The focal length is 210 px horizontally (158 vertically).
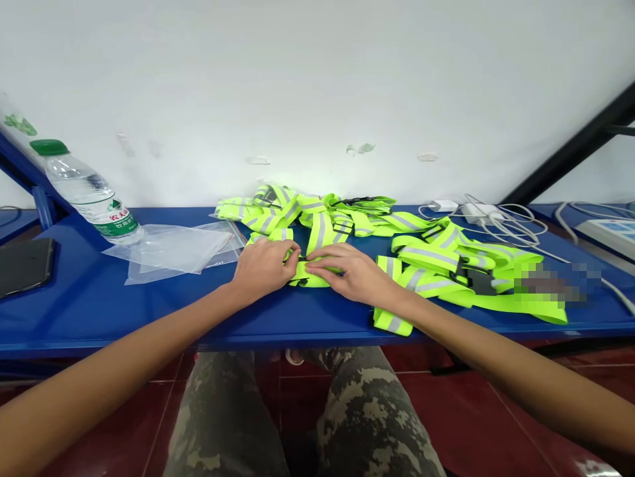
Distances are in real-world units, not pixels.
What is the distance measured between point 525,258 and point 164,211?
0.732 metres

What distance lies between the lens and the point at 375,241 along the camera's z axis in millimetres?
458

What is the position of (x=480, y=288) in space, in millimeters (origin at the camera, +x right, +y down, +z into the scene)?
(232, 97, 351)

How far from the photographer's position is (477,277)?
35.5 cm

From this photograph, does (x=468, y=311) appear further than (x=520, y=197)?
No

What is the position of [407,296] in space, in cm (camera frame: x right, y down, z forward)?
(10.3, 9.2, 26.9)

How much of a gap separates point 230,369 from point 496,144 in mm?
900

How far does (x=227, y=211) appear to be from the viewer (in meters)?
0.409

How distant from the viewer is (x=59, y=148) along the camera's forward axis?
0.711ft

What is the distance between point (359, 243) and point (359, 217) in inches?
3.13

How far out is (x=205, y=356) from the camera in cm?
42.6

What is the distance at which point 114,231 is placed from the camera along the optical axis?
310mm

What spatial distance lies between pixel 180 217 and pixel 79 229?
287mm

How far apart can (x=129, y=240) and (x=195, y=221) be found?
17.4 cm

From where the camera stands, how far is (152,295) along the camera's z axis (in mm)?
548

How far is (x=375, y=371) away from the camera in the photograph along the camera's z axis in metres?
0.451

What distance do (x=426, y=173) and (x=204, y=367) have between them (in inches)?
30.91

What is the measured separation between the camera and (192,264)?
0.301 m

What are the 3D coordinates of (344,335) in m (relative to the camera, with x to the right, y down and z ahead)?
(0.034, 0.171, 0.289)
